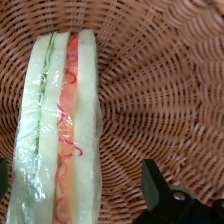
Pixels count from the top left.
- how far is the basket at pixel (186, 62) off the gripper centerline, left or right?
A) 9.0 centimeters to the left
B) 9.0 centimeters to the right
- B)
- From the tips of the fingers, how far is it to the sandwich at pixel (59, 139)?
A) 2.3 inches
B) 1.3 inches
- B)
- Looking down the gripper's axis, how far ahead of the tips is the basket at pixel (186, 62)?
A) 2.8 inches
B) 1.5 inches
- B)
